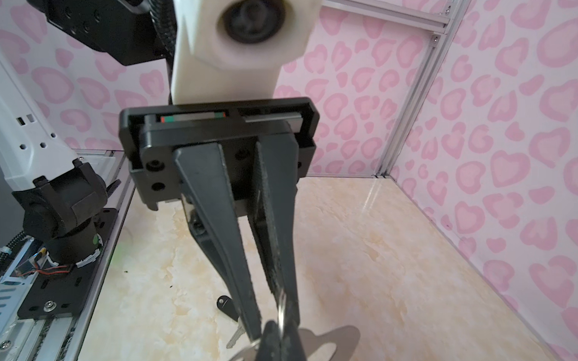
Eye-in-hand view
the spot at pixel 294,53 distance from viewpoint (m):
0.094
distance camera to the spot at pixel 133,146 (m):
0.118
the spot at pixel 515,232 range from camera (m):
0.525
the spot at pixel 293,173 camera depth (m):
0.123
